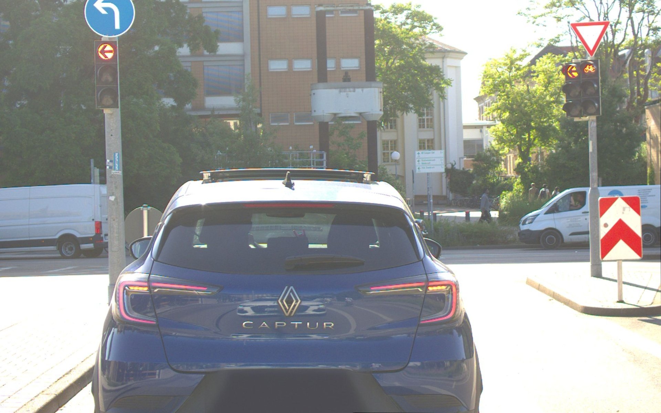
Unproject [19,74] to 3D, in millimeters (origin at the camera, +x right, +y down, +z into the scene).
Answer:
(-13507, -5571, 51552)

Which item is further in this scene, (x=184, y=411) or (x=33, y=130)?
(x=33, y=130)

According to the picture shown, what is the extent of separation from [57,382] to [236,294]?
13.0 ft

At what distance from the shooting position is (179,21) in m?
60.6

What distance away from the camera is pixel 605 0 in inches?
2744

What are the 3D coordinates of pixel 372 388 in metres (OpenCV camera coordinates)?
(0.19, 0.79, 5.03)

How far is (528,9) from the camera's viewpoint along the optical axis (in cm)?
6890

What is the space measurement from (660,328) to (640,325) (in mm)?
327

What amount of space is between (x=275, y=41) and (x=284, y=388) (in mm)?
75697

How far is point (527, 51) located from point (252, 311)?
76358mm

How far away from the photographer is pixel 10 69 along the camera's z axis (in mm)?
51725

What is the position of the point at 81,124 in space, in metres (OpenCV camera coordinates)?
(-10.90, -3.42, 52.07)

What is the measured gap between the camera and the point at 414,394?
503cm

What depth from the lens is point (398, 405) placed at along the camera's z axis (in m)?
5.00

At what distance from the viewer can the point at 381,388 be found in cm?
498

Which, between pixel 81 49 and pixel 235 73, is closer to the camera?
pixel 81 49

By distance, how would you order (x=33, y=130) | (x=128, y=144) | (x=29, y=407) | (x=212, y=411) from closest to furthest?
(x=212, y=411), (x=29, y=407), (x=33, y=130), (x=128, y=144)

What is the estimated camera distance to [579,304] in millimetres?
14594

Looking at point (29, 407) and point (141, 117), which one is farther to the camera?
point (141, 117)

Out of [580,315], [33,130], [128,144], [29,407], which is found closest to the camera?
[29,407]

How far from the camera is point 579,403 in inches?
327

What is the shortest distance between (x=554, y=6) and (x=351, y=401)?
6751 centimetres

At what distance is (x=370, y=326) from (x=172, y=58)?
50.9 m
